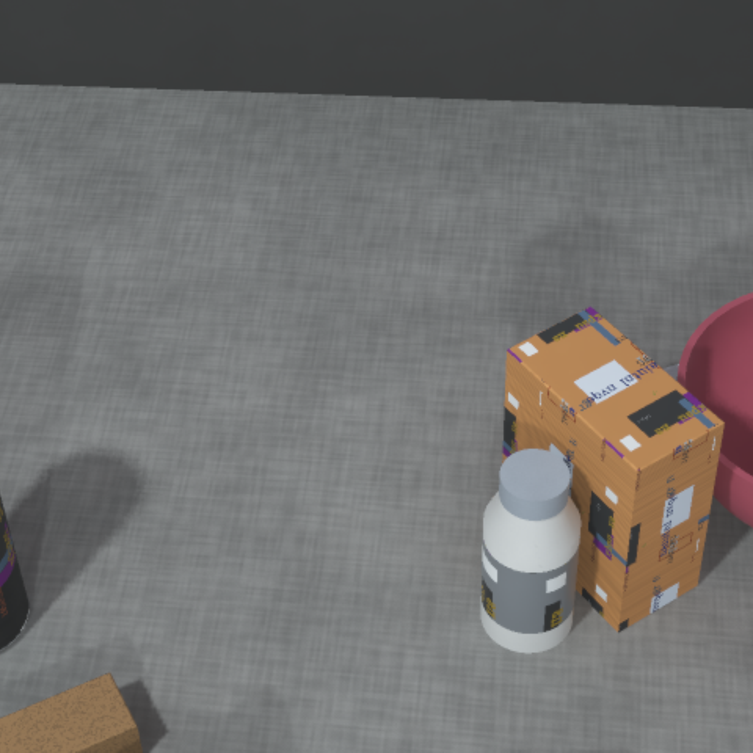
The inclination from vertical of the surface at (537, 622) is 0°.
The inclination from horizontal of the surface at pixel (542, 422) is 90°.
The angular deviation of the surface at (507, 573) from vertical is 0°.
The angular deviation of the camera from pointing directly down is 44°.
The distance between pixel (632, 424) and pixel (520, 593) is 9 centimeters.
